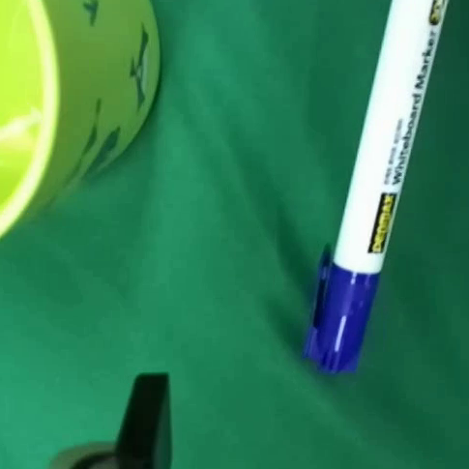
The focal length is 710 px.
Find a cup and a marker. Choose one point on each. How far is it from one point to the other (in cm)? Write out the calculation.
Cup: at (102, 92), depth ≈ 16.1 cm
Marker: at (388, 149), depth ≈ 21.1 cm
Offset across the image ≈ 7.6 cm
Depth offset = 21.1 - 16.1 = 5.0 cm
Straight-line distance = sqrt(offset across the image^2 + depth offset^2) = sqrt(7.6^2 + 5.0^2) = 9.1 cm
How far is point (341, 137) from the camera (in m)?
0.223
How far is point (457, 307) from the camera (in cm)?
23.9
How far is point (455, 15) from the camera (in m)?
0.206
